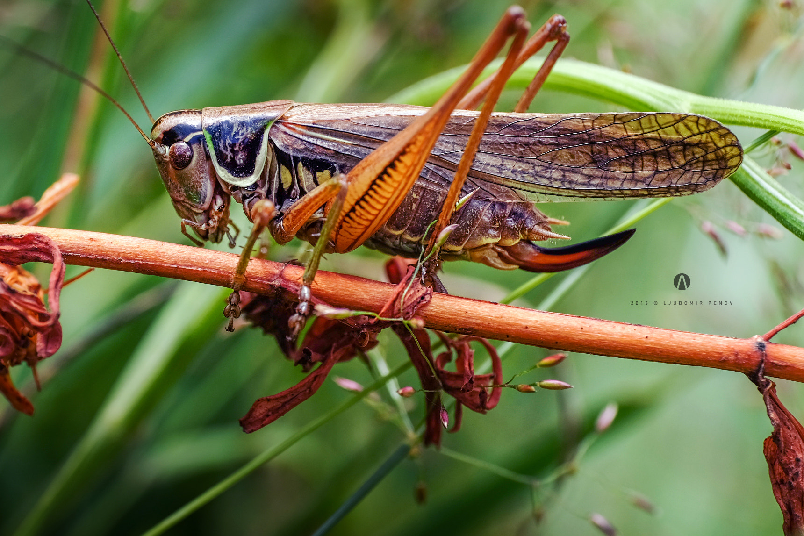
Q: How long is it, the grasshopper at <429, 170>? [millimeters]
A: 27 millimeters
